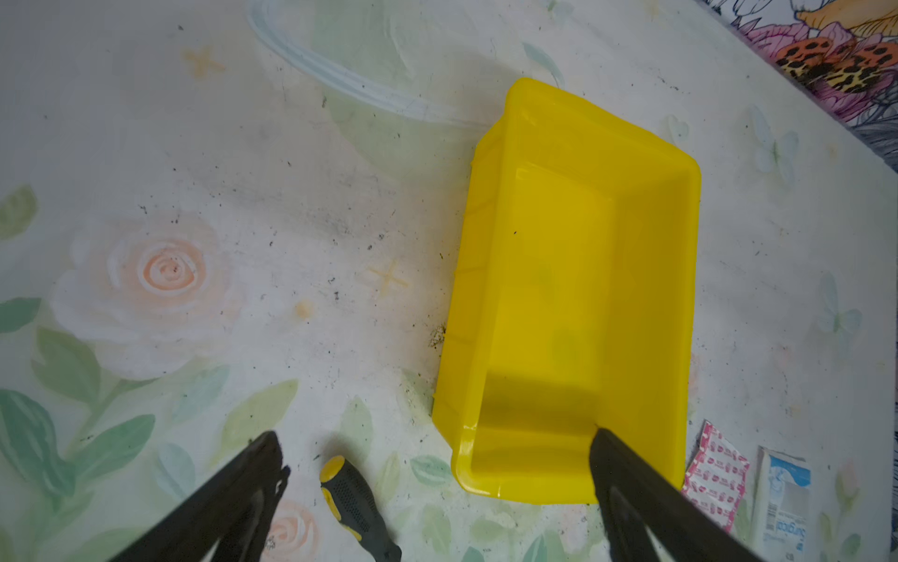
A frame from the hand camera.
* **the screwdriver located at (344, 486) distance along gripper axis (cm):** 6.1
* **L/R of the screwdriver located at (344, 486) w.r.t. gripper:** left
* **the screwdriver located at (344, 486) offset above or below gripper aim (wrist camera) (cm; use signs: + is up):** -11.7
